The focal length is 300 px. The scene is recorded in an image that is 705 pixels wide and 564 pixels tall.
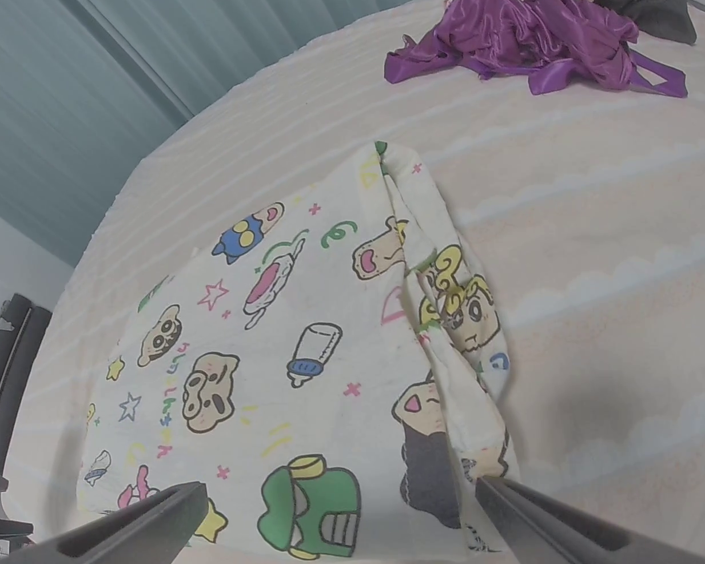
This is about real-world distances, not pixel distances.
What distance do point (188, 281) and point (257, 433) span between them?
141 mm

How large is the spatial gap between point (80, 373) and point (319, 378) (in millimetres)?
422

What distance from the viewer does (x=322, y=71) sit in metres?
0.562

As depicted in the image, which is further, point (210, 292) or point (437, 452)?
point (210, 292)

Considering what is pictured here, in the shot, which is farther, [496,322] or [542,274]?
[542,274]

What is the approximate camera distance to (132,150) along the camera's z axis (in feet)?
4.376

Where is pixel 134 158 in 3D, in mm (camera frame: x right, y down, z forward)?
(-1174, -735, 1369)

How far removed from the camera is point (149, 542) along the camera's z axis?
1.74 inches

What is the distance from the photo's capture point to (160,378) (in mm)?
165

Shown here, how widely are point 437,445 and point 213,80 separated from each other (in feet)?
5.464

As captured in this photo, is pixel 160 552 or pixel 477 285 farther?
pixel 477 285

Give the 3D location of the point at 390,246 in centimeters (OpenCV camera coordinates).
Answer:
(2.0, -1.9, 15.9)

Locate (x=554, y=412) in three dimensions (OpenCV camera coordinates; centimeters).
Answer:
(8.6, 5.0, 10.3)

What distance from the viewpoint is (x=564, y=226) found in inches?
6.06

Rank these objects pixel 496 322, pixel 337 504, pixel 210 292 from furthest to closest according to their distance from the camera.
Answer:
pixel 210 292
pixel 496 322
pixel 337 504

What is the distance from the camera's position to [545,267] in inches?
5.69

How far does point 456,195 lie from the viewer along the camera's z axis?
200mm

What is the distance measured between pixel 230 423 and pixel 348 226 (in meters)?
0.123

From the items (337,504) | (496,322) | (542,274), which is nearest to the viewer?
(337,504)

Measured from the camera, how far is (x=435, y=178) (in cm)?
21.8

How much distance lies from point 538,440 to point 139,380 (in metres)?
0.243

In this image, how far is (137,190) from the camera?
78.2cm
